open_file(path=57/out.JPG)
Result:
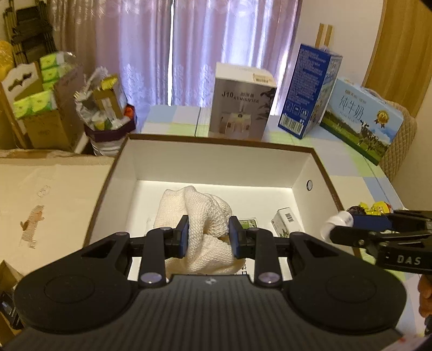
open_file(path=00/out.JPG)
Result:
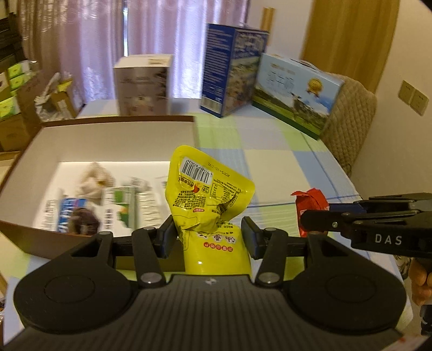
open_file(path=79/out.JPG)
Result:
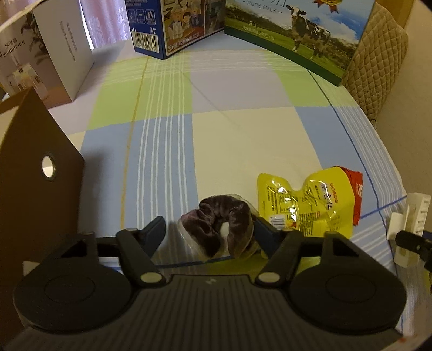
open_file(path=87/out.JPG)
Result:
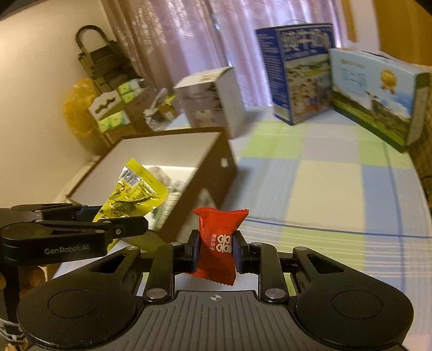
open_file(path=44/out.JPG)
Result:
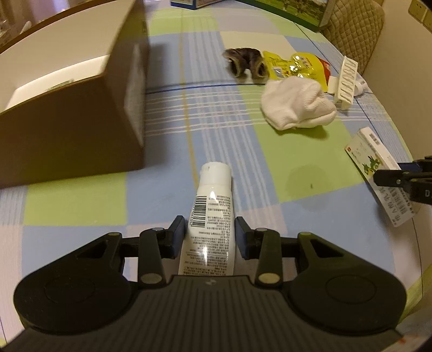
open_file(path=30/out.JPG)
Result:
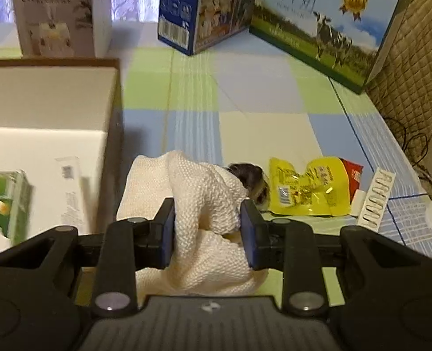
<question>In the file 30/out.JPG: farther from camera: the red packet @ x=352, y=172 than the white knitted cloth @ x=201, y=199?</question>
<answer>yep</answer>
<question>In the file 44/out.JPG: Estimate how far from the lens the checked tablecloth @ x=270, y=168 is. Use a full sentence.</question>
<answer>Relative to the camera, the checked tablecloth @ x=270, y=168 sits at a depth of 205 mm.</answer>
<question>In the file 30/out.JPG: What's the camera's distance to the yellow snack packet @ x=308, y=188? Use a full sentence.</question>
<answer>The yellow snack packet @ x=308, y=188 sits 399 mm from the camera.</answer>
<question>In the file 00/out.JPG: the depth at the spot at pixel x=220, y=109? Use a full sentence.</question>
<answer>The camera sees the spot at pixel x=220, y=109 at a depth of 583 mm.</answer>
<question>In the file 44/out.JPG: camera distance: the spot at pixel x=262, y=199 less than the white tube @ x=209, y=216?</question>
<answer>nope</answer>
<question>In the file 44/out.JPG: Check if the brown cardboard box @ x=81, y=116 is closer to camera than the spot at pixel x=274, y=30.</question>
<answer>yep</answer>
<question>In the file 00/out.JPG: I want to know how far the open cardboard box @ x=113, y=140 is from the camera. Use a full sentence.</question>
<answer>From where the picture was taken, the open cardboard box @ x=113, y=140 is about 376 mm away.</answer>
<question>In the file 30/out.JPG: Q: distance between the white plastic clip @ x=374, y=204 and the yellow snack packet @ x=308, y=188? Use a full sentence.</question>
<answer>The white plastic clip @ x=374, y=204 and the yellow snack packet @ x=308, y=188 are 85 mm apart.</answer>
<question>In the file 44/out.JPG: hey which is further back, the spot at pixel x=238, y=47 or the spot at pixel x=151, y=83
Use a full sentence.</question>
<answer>Comparing how far the spot at pixel x=238, y=47 and the spot at pixel x=151, y=83 are from the camera, the farther is the spot at pixel x=238, y=47.</answer>
